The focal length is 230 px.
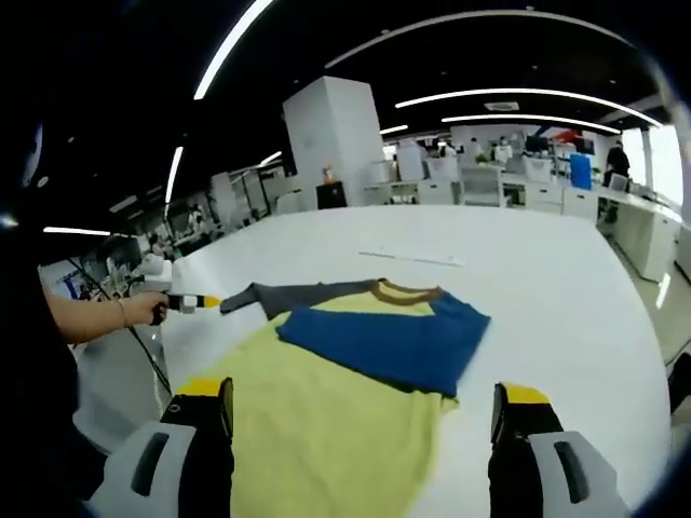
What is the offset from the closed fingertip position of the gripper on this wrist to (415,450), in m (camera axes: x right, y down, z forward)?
(0.041, 0.105, 0.037)

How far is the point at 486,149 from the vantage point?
16.695ft

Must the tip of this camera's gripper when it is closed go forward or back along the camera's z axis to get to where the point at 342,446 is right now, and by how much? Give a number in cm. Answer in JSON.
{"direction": "forward", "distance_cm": 5.7}

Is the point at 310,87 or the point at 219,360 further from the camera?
the point at 310,87

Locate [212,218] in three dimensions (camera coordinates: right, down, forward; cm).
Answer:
(-361.7, -147.9, 468.4)

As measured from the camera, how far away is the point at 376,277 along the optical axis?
498 mm

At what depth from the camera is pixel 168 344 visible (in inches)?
15.78

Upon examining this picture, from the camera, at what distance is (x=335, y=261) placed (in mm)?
634

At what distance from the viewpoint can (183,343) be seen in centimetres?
39.7

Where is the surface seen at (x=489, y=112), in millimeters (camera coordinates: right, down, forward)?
(3710, -4692, 4404)

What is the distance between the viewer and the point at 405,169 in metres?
2.372

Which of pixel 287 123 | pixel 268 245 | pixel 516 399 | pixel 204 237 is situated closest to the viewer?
pixel 516 399

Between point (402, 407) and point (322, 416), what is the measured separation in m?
0.090

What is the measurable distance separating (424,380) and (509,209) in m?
0.888

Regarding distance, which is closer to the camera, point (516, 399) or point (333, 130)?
point (516, 399)

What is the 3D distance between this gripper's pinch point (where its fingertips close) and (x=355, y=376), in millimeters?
158

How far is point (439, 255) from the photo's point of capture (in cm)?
53.2

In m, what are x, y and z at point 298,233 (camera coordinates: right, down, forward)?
(-0.286, -0.213, 1.052)

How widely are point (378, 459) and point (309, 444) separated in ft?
0.245

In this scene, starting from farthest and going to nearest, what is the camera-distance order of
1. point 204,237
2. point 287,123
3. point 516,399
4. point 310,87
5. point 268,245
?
point 204,237, point 287,123, point 310,87, point 268,245, point 516,399

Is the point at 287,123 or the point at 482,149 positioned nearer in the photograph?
the point at 287,123

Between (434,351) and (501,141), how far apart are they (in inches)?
279.02

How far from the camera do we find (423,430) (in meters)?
0.180

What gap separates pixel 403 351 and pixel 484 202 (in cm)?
218.7

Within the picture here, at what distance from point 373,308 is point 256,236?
1135mm

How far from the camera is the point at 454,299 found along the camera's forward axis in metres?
0.361

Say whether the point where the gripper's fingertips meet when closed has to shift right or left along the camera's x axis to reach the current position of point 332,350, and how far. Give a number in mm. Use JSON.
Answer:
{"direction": "left", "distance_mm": 49}
